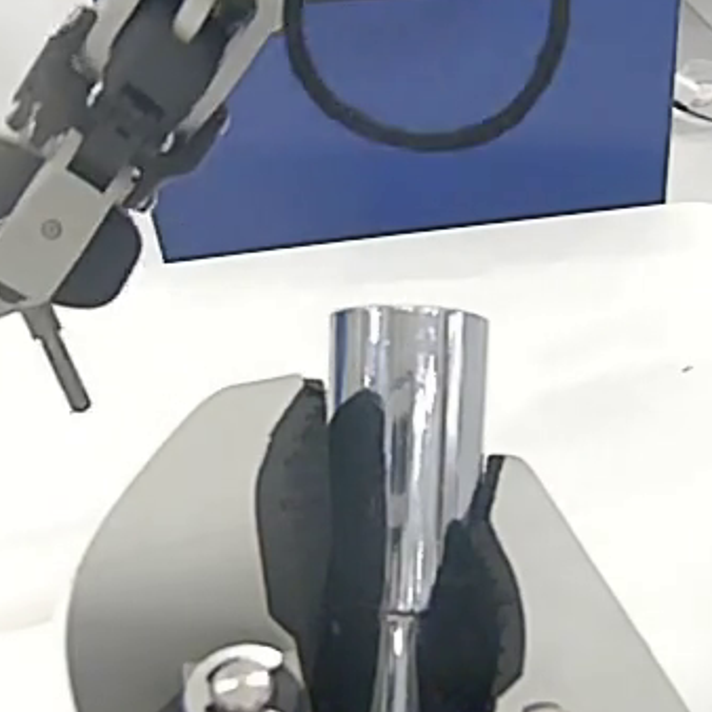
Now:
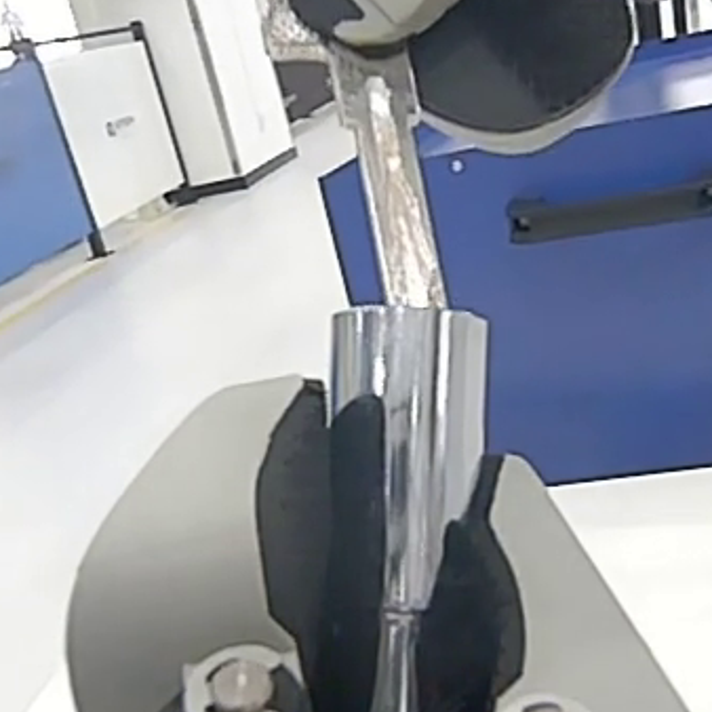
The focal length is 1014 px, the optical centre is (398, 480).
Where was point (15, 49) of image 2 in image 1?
out of view
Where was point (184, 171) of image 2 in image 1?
out of view
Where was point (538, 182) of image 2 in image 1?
out of view
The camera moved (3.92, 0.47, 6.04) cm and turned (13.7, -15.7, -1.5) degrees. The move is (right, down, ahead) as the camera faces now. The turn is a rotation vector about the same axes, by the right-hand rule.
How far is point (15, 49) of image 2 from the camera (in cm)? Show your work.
In image 1: out of view, so can't triangulate
Depth ~ 496.2 cm
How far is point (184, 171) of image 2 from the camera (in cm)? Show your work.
In image 1: out of view, so can't triangulate
Depth ~ 639.7 cm
